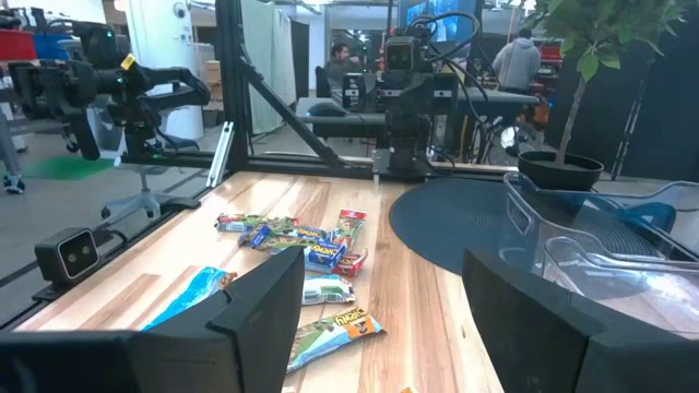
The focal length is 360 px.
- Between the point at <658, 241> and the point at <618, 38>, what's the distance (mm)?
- 295 mm
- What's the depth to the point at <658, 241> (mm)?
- 515 mm
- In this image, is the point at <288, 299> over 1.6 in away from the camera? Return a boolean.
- true
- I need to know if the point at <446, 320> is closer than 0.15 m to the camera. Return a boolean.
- false
